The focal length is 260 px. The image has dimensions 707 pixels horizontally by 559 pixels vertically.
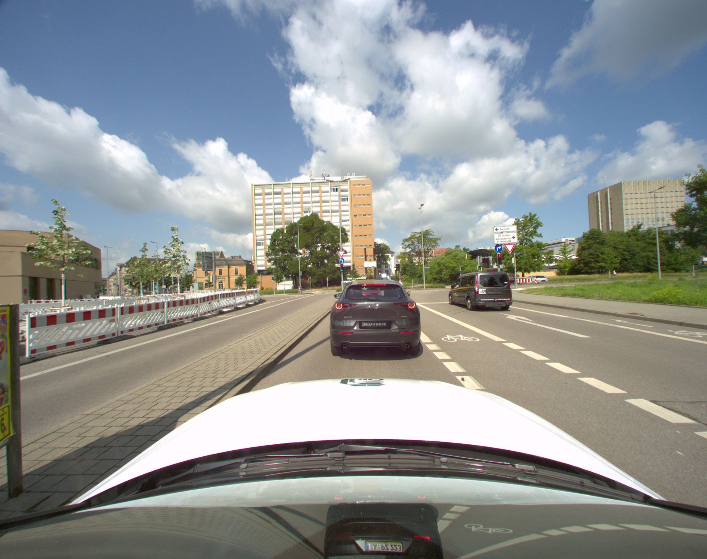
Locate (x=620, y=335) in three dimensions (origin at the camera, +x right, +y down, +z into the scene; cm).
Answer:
(655, 142, 661)

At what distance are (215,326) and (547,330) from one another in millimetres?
11145

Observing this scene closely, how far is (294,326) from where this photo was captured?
8.18 meters

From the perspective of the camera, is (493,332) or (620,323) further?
(620,323)

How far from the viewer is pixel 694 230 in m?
57.4

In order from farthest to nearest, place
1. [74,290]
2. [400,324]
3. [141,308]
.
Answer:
1. [74,290]
2. [141,308]
3. [400,324]

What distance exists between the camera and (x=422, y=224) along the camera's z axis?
3978 cm

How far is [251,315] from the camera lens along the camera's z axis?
13.3 meters

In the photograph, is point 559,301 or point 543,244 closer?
point 559,301

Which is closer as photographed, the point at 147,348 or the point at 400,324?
the point at 400,324

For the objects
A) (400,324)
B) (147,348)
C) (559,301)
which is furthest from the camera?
(559,301)

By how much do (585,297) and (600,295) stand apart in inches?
27.7

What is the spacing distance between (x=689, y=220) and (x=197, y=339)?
94515 millimetres

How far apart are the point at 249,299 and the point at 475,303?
15.6m

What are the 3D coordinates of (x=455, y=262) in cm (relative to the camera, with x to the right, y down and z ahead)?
(2064, -322, 5594)

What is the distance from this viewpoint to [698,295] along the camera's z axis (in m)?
11.8

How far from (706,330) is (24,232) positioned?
44810mm

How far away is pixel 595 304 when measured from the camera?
40.0 ft

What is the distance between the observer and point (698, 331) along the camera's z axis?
688 centimetres

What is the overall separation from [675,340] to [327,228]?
6778 cm

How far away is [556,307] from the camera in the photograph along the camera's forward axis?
12857 millimetres

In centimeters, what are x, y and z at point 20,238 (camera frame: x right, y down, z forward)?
(-3167, -366, 2481)

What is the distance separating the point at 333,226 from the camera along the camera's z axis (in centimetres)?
7264
